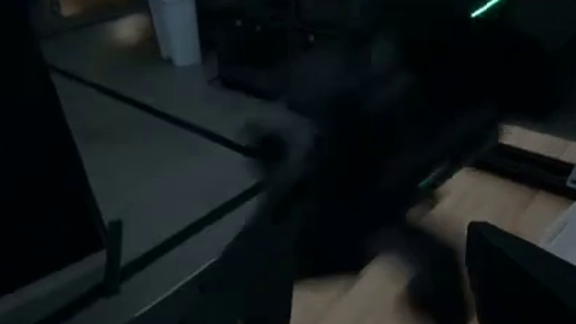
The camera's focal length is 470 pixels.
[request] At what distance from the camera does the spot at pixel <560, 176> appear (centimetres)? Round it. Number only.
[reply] 68
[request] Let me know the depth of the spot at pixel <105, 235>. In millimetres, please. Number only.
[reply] 1877
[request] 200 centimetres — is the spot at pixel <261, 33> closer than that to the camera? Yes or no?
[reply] No
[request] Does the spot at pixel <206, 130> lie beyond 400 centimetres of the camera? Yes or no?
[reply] No
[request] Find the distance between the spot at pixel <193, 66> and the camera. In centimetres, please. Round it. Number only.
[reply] 370
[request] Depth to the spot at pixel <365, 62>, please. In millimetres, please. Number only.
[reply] 224
